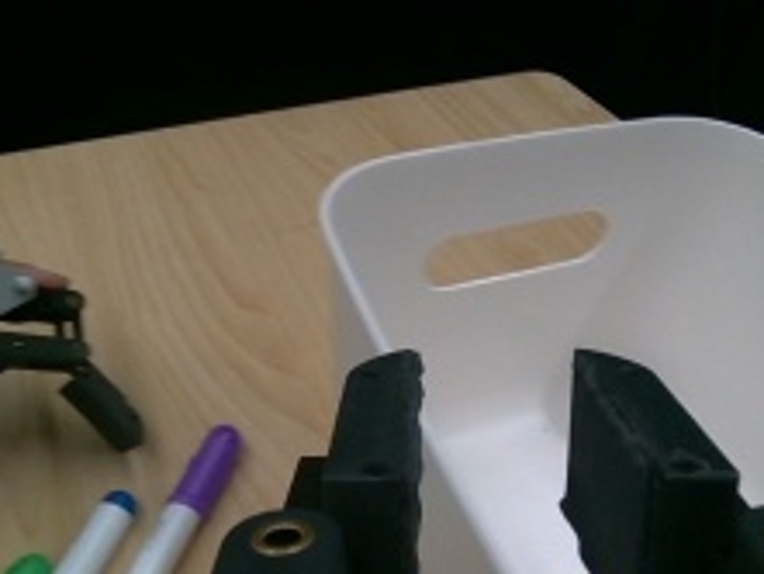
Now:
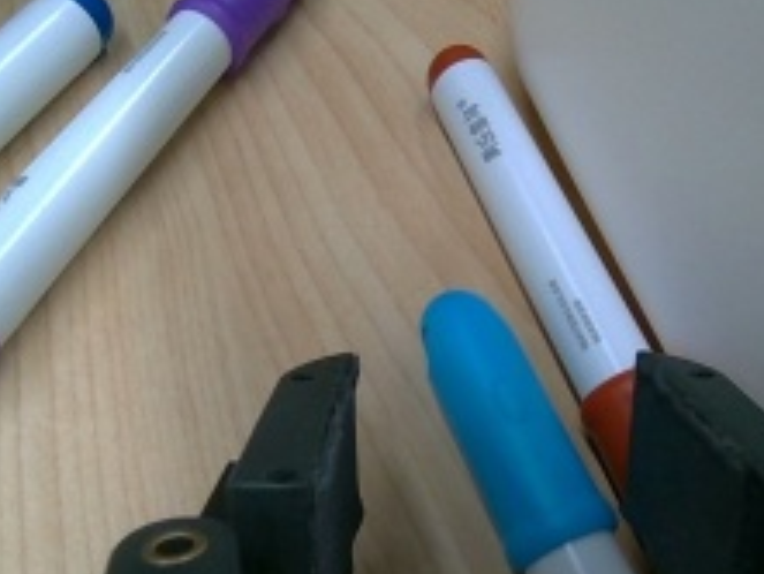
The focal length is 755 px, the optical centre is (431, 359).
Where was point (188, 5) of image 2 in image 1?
[174, 499]
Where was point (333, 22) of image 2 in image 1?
[255, 474]
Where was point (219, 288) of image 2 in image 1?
out of view
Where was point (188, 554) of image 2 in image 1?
on the gripper
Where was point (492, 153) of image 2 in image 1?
hidden
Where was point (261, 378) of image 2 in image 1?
out of view
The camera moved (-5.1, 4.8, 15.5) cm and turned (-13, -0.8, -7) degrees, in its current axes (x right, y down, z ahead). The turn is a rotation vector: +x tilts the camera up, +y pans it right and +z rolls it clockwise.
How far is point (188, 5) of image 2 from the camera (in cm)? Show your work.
In image 1: (174, 499)
Lens distortion: small
Corrected for the turn = (174, 499) rotated by (13, 0.8, 7) degrees = (184, 295)
Parallax in y = 295 - 5 = 290 px
Pixels from centre = 295 - 359 = -64 px
Depth = (focal length * move down - pixels from centre * move ahead) / parallax = (755 * 4.8 - (-64) * 15.5) / 290 = (3624 - (-992)) / 290 = 4616 / 290 = 15.9 cm
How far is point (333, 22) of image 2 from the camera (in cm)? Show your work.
In image 1: (255, 474)
Lens distortion: small
Corrected for the turn = (255, 474) rotated by (13, 0.8, 7) degrees = (265, 281)
Parallax in y = 281 - 22 = 259 px
Pixels from centre = 281 - 359 = -78 px
Depth = (focal length * move down - pixels from centre * move ahead) / parallax = (755 * 4.8 - (-78) * 15.5) / 259 = (3624 - (-1209)) / 259 = 4833 / 259 = 18.7 cm
